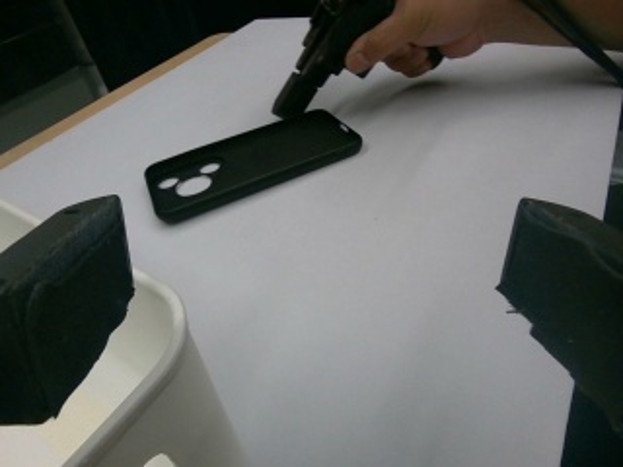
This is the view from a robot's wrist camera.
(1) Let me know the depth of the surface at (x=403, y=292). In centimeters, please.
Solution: 22.1 cm
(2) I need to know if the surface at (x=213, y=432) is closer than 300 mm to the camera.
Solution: yes
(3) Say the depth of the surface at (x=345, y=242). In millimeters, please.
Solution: 256 mm
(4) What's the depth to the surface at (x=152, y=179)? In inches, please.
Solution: 13.4 in
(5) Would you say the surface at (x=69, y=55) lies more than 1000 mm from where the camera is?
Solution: yes
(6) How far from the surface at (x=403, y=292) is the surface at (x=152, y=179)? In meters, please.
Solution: 0.228 m
